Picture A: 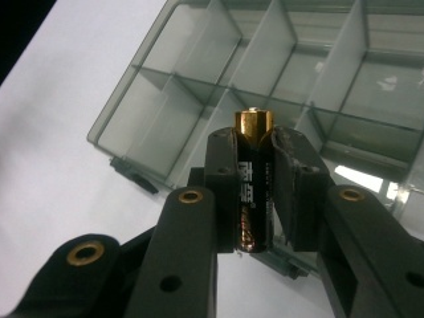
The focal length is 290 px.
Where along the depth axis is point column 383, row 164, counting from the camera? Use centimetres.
14.1 cm
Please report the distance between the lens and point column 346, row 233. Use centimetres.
5.9 cm
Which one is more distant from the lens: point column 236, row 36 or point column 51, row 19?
point column 51, row 19
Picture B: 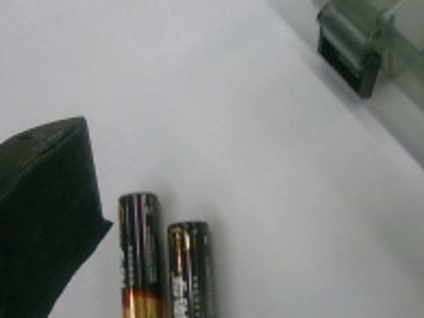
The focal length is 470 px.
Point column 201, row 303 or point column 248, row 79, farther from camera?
point column 248, row 79
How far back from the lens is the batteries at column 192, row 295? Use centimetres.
16.0 cm
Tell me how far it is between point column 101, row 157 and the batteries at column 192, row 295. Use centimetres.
7.1 cm
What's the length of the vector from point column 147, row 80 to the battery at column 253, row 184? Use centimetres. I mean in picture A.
16.5 cm
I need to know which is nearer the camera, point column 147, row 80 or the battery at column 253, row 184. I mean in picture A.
the battery at column 253, row 184
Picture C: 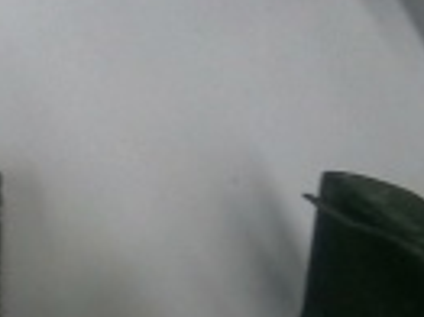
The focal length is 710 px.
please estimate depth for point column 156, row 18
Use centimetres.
11.7 cm
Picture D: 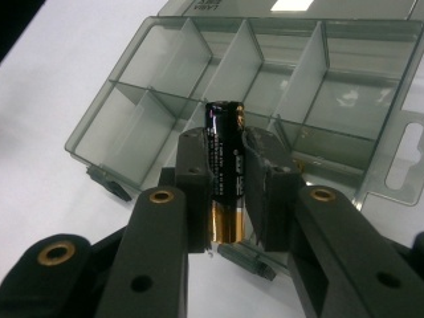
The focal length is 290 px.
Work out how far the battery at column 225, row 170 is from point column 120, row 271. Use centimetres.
4.8 cm
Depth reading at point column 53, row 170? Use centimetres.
27.5 cm
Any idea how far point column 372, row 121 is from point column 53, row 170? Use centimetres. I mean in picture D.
27.1 cm
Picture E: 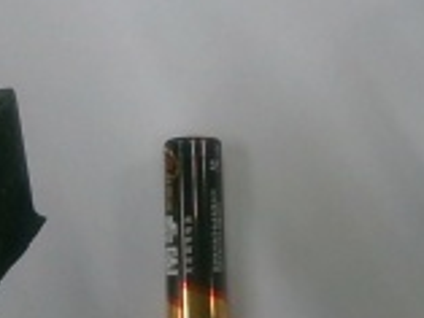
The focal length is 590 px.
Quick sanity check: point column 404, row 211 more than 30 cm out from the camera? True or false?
false
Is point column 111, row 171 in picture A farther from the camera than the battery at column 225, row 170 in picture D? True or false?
true
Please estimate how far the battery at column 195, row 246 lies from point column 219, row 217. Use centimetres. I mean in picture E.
0.9 cm
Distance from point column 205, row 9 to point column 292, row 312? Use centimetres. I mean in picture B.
12.7 cm
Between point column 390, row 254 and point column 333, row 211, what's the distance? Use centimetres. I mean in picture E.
1.7 cm
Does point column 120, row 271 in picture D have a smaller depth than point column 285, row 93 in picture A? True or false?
true
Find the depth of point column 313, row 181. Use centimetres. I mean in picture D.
16.9 cm
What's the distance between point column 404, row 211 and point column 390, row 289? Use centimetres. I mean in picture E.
1.9 cm
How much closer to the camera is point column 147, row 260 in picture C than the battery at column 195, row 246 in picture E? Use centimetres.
2.3 cm
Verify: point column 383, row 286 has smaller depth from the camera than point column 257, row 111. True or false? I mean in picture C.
true
